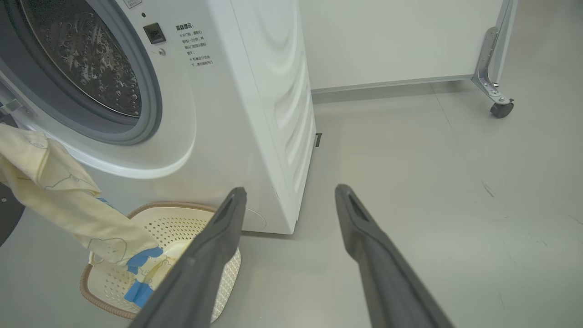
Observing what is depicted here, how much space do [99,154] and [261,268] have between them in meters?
0.45

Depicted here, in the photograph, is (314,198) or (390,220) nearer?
(390,220)

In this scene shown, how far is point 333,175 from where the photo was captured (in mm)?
694

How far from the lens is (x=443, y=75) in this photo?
2.666 feet

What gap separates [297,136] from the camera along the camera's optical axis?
573mm

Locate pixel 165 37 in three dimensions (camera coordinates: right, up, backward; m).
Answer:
(-0.160, 0.159, -0.275)

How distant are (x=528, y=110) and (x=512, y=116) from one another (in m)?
0.07

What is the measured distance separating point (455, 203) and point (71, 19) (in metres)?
0.96

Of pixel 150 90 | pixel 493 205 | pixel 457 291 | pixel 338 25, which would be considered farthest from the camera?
pixel 338 25

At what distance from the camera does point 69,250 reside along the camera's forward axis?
2.211 ft

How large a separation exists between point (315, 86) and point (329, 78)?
6.4cm

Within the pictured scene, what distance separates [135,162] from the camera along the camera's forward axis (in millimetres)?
482

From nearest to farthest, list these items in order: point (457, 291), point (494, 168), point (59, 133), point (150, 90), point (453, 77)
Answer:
point (150, 90), point (457, 291), point (59, 133), point (494, 168), point (453, 77)

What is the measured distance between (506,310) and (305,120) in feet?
1.95

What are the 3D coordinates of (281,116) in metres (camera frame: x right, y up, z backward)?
(-0.022, 0.094, -0.455)

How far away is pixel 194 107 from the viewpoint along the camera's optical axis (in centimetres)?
33.5

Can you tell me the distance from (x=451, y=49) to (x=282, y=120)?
0.70 meters

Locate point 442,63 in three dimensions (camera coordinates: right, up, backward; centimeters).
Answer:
(53.7, 35.6, -78.0)

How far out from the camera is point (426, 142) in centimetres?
72.0

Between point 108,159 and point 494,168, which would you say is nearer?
point 108,159

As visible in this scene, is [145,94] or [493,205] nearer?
[145,94]

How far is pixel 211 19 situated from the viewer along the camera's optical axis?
235mm

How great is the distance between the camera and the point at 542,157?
1.927 ft
